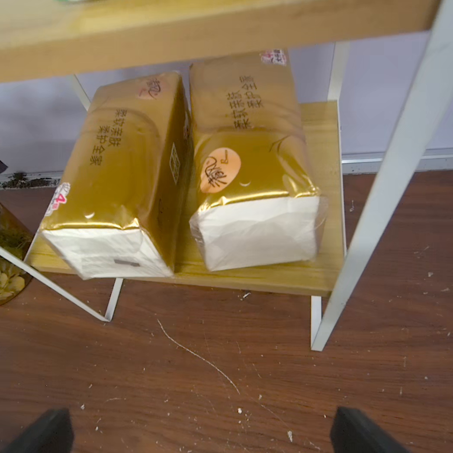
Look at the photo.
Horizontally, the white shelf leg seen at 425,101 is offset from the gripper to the right.
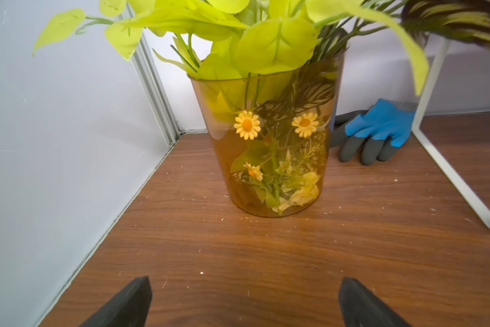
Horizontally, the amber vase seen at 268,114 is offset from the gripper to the right.
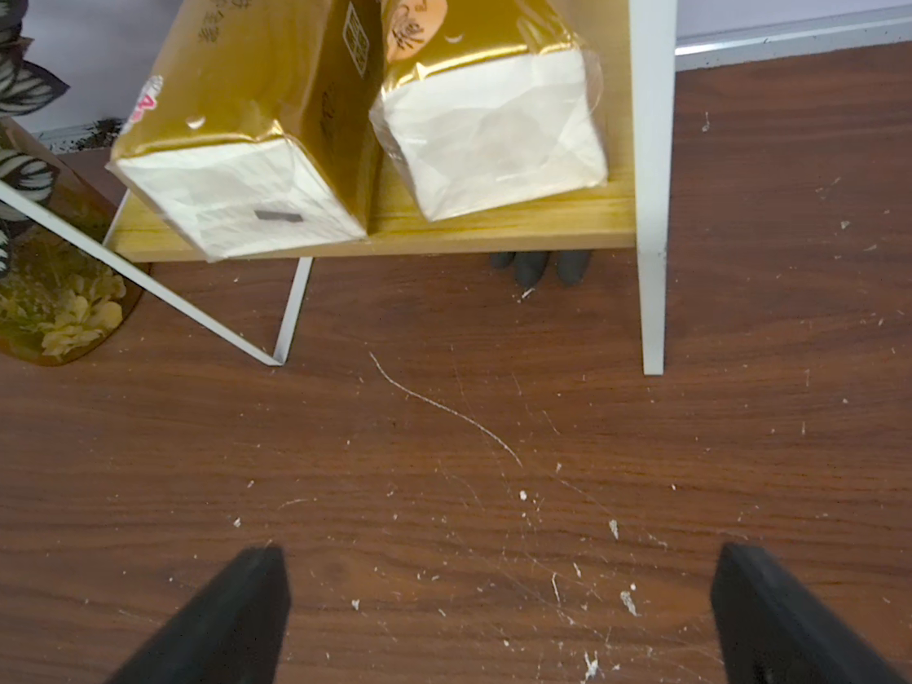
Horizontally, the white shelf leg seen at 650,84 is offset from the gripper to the right.
